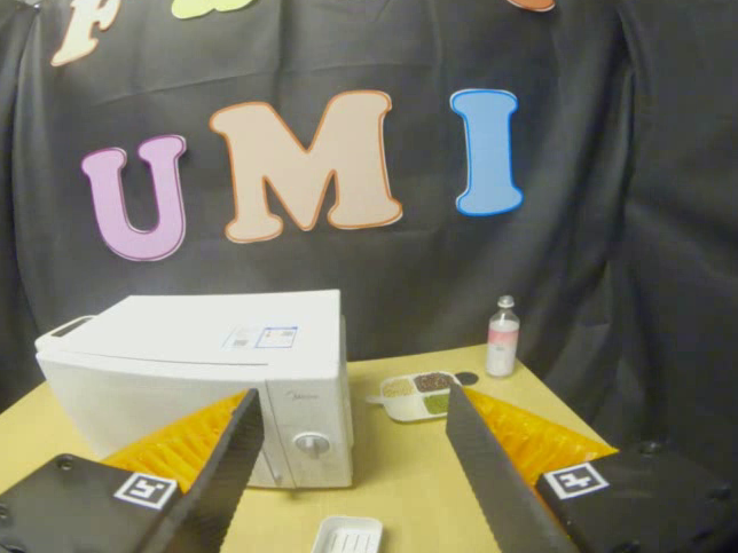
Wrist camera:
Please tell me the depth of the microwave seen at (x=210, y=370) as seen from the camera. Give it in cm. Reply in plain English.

The camera is separated from the microwave seen at (x=210, y=370) by 36.8 cm.

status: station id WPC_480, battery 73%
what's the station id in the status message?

it's WPC_480

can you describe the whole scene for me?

a pale yellow table stands in front of a black curtain with big colourful letters on it, including u, m and i. on the table are a white microwave, a clear bottle with a pink and white label, a divided dish with small coloured bits in it, and a little white tray. two black gripper fingers with orange parts reach in from the bottom corners.

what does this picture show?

it shows a gripper reaching over a yellow table with a white microwave, a bottle and some small dishes, in front of a black curtain.

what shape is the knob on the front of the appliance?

the knob is round.

